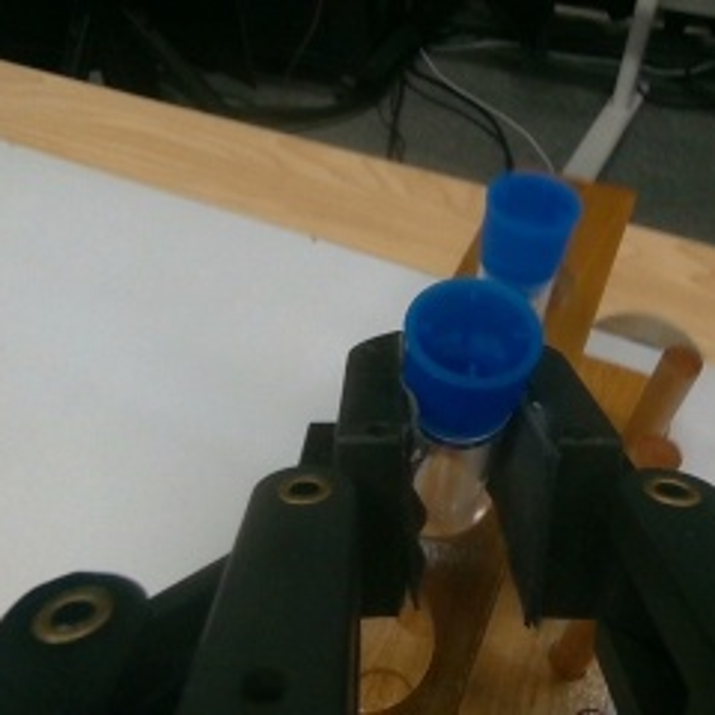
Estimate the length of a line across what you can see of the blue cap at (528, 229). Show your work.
Actual size ≈ 1.4 cm
Opposite edges: (483, 224), (568, 235)
Size in pixels = √((568 − 483)² + (235 − 224)²) = 86 px
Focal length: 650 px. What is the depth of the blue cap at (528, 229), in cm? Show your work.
Depth = focal length × actual size ÷ size in pixels = 650 × 1.4 ÷ 86 = 10.6 cm
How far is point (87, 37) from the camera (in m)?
1.318
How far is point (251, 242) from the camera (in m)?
0.301
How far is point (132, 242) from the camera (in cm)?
30.3
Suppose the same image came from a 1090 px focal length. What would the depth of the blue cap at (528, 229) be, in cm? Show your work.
Depth = focal length × actual size ÷ size in pixels = 1090 × 1.4 ÷ 86 = 17.7 cm
